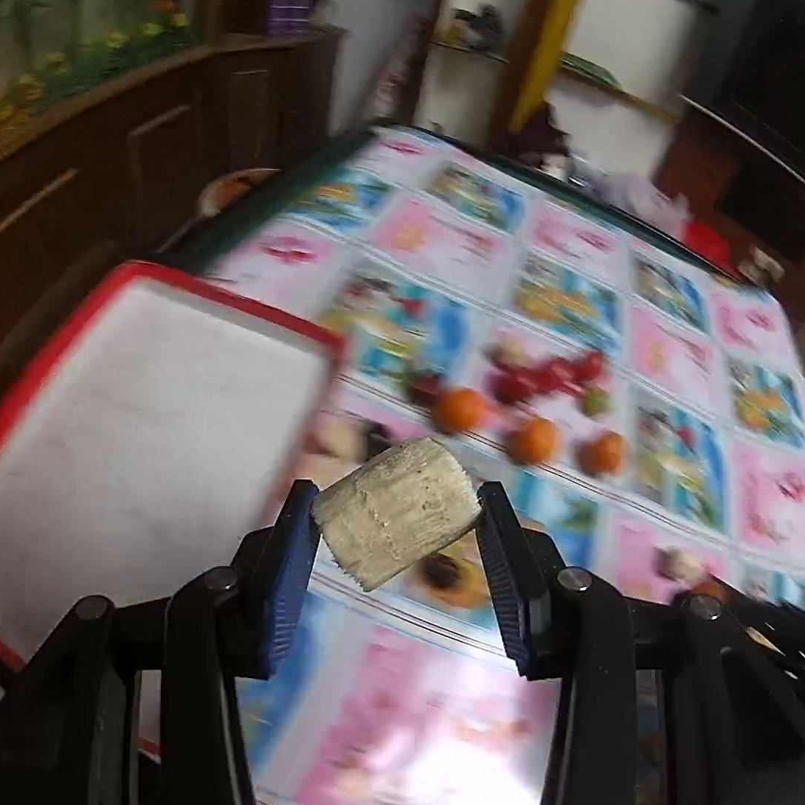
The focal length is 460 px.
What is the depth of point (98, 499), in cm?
22.6
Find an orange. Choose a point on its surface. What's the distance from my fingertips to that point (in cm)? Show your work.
Where the fingertips would meet: pixel (397, 492), depth ≈ 13.1 cm
Orange: pixel (532, 443), depth ≈ 30.1 cm
Ahead = object depth - fingertip depth = 30.1 - 13.1 = 17.0 cm
Right of the fingertips ≈ 9.2 cm
Down from the fingertips ≈ 1.2 cm
Straight-line distance = √(ahead² + right² + down²) = √(17.0² + 9.2² + 1.2²) = 19.4 cm
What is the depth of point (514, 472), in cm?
31.2
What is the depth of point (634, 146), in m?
1.30
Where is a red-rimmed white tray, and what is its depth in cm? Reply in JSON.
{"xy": [150, 436], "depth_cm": 26.0}
